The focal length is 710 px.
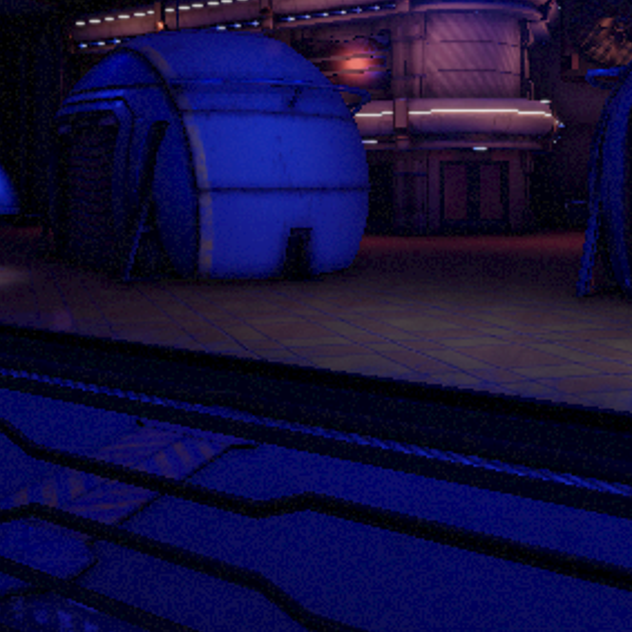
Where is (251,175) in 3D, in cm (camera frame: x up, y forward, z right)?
(264, 1310, -123)

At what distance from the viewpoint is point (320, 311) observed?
10.7 metres

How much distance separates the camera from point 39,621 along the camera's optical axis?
3.41 meters

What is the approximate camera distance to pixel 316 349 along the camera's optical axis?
329 inches

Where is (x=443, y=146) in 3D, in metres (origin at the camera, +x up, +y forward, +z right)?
(5.82, 24.51, 4.15)

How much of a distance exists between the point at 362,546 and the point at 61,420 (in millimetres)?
2851

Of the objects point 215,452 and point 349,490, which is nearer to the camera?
point 349,490

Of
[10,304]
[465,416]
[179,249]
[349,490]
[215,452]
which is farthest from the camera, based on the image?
[179,249]

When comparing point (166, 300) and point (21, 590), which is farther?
point (166, 300)

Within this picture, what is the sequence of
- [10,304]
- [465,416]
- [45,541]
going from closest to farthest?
[465,416] < [45,541] < [10,304]

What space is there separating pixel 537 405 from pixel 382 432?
13.3 ft

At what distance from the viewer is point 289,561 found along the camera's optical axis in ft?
13.5

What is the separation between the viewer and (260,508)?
2.41 m

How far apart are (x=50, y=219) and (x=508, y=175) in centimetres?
1694

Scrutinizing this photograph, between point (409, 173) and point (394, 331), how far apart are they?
55.4 ft

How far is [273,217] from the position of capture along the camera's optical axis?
1347cm

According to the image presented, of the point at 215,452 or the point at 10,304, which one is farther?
the point at 10,304

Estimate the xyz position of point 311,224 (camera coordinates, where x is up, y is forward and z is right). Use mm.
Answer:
(1833, 14032, -143)

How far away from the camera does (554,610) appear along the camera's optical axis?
3.92 m

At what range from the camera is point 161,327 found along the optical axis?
922 cm

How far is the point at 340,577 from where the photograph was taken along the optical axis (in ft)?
13.2

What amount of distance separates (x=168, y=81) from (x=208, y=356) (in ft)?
37.0

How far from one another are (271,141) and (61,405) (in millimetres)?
8156
